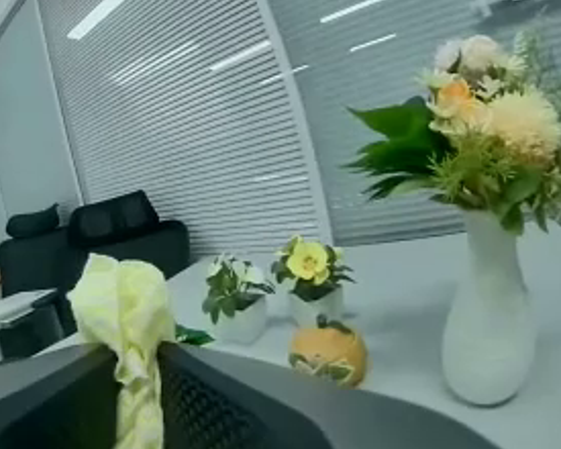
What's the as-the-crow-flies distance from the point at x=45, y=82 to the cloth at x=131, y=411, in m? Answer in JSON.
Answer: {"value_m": 1.798}
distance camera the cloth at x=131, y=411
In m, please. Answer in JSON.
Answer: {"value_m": 0.094}
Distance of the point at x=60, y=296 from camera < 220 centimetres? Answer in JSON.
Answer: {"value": true}
